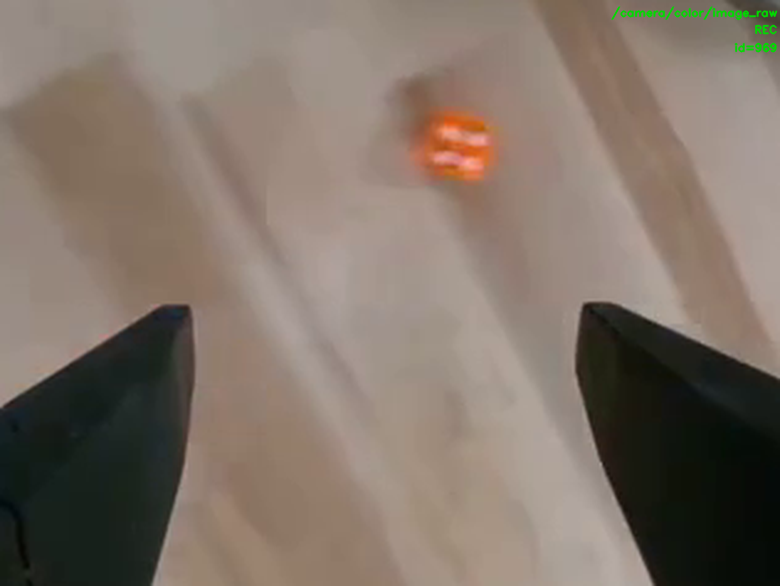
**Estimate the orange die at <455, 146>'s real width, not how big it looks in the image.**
About 2.0 centimeters

